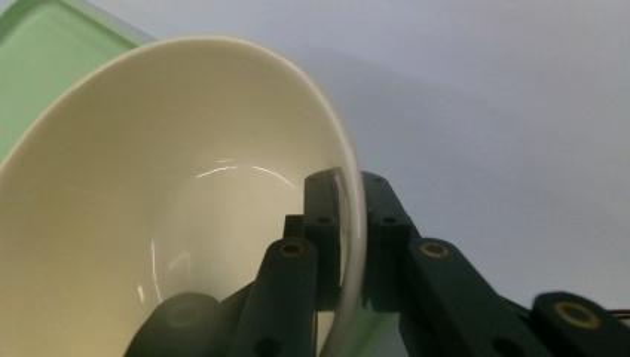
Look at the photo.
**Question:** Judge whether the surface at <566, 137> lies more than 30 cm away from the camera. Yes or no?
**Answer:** No

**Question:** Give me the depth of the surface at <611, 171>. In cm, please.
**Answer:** Approximately 10.9 cm

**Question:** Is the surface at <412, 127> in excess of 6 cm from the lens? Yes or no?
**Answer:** Yes

